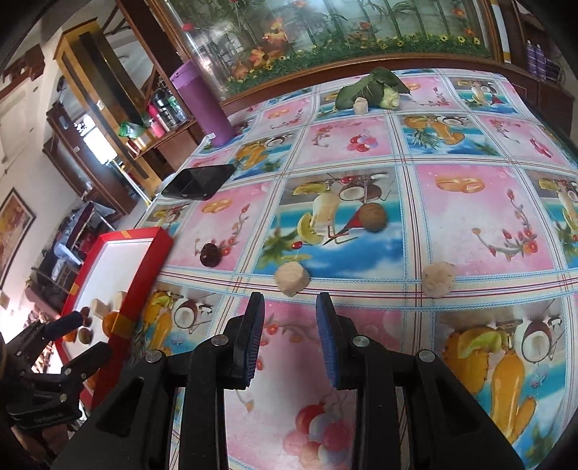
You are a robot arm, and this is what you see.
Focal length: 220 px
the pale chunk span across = 2.4 centimetres
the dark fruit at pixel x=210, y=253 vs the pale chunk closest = the pale chunk
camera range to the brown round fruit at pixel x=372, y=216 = 15.5 centimetres
